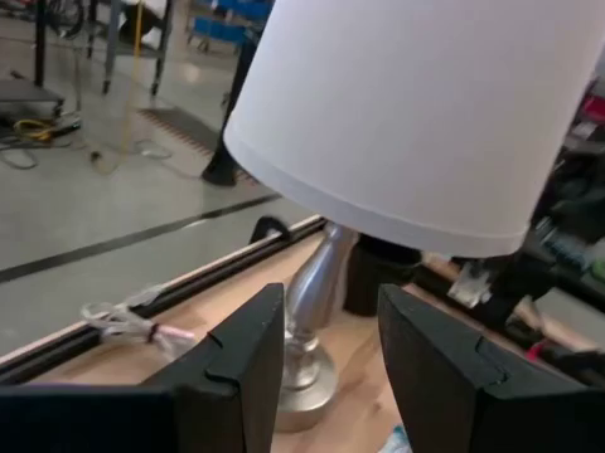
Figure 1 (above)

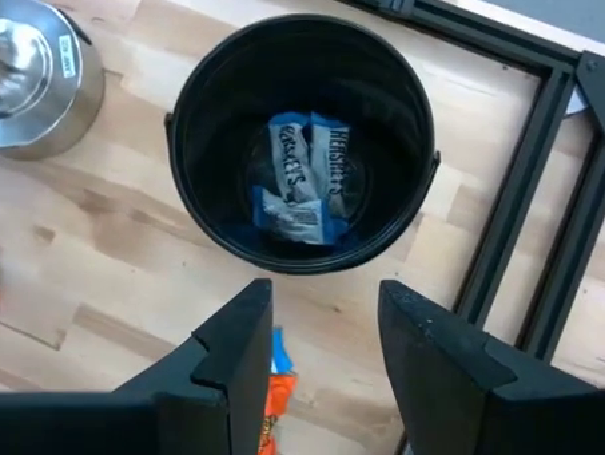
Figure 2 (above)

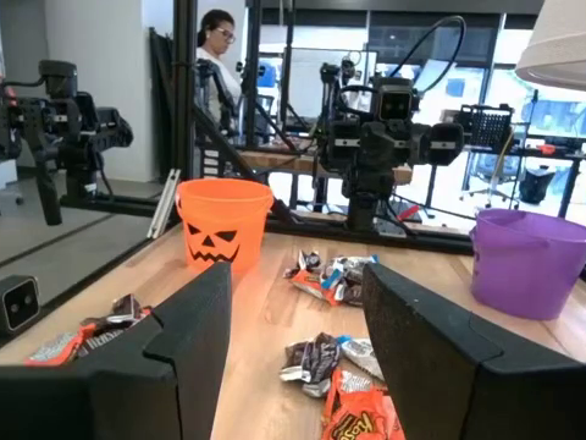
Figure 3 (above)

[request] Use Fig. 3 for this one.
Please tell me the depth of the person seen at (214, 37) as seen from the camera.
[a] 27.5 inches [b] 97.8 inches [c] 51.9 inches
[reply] b
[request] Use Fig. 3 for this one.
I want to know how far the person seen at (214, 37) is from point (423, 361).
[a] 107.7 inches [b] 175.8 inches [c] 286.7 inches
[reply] a
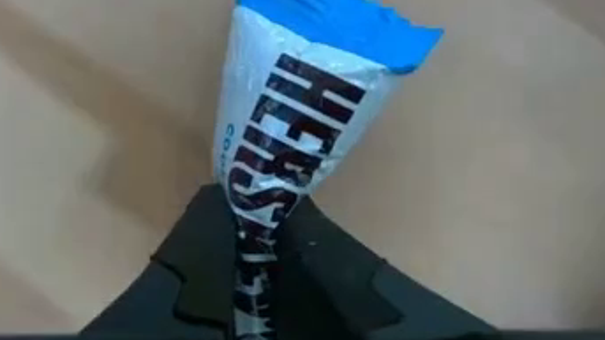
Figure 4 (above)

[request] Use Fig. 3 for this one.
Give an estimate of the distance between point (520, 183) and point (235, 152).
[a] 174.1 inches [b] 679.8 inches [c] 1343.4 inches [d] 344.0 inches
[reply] a
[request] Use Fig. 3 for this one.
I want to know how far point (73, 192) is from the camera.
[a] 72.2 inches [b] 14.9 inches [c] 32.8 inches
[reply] c
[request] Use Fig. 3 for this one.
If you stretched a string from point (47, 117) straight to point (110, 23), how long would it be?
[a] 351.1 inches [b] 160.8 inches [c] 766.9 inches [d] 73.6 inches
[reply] b
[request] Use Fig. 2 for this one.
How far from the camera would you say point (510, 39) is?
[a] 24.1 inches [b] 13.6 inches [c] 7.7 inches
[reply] b
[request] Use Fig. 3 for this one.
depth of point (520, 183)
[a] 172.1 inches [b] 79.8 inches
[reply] a
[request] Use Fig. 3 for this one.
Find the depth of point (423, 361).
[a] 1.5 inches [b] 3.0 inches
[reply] b
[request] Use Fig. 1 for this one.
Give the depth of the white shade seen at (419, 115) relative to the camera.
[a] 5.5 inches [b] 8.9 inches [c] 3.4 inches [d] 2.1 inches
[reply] b
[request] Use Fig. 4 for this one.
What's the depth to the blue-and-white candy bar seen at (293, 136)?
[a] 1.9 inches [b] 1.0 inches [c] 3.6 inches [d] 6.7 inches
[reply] c
